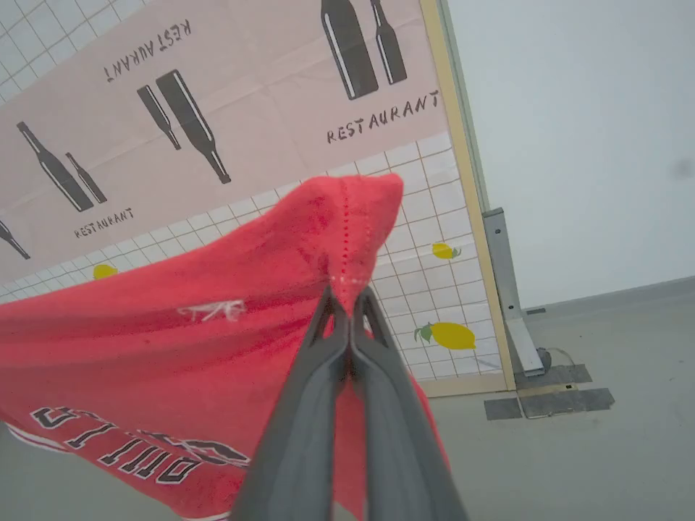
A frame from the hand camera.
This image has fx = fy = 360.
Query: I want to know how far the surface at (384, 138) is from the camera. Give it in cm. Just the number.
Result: 55.2
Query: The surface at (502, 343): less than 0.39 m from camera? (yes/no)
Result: No.
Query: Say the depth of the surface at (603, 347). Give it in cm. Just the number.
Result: 82.2
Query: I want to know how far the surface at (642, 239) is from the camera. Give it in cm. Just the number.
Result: 77.3
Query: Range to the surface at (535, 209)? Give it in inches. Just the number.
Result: 30.3
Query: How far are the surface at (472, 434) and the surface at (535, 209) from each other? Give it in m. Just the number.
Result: 0.504
